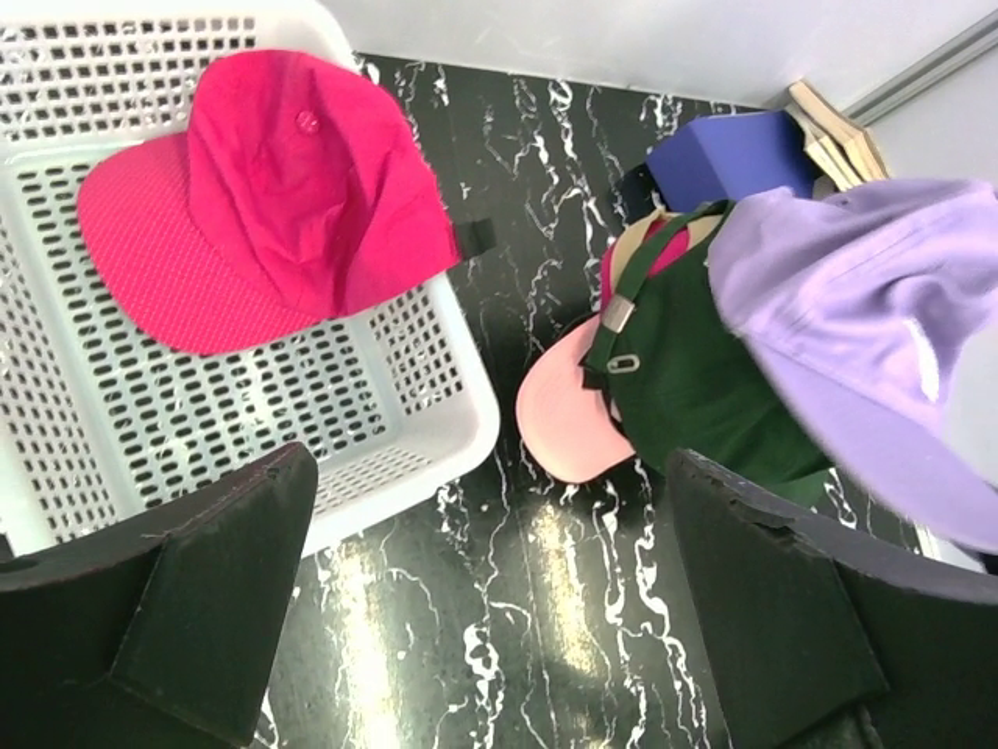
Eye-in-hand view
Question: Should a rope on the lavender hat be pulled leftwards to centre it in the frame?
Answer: yes

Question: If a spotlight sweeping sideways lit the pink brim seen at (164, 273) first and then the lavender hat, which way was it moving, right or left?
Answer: right

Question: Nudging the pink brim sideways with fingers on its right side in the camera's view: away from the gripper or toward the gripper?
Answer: away from the gripper

